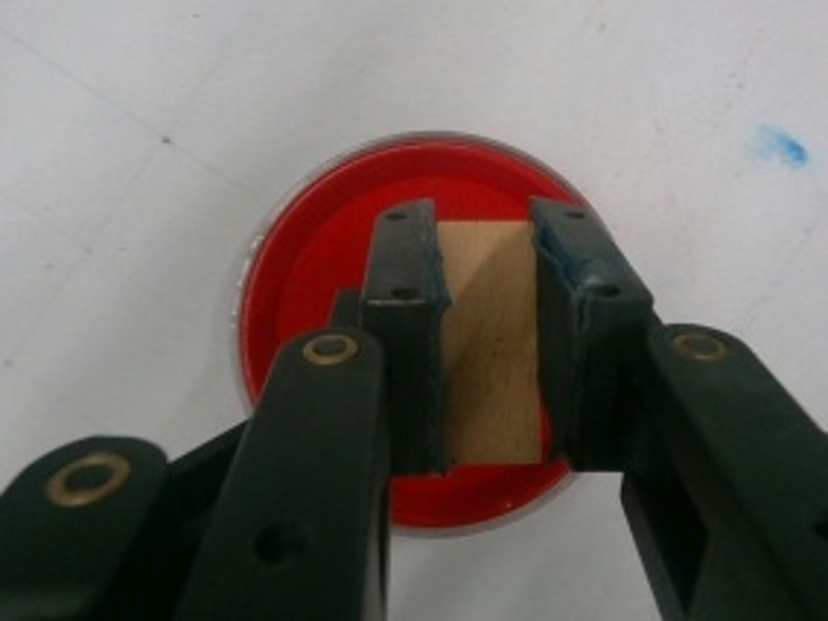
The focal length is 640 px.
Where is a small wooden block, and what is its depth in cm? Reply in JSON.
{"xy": [485, 345], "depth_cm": 9.6}
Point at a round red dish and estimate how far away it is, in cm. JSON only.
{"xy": [307, 281], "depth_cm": 12.6}
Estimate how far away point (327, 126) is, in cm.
14.2
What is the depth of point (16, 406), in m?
0.138
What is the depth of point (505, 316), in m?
0.096
